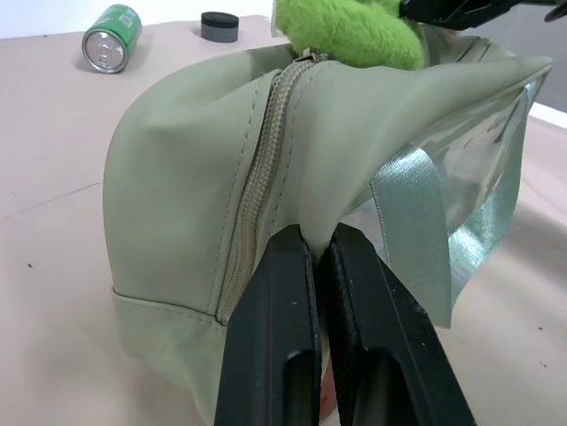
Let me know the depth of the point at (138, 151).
11.6 centimetres
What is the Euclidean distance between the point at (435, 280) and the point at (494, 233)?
8.5 centimetres
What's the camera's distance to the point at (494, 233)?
18.8 centimetres
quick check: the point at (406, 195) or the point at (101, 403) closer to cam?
the point at (406, 195)
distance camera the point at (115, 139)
12.2 centimetres
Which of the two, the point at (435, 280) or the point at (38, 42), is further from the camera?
the point at (38, 42)
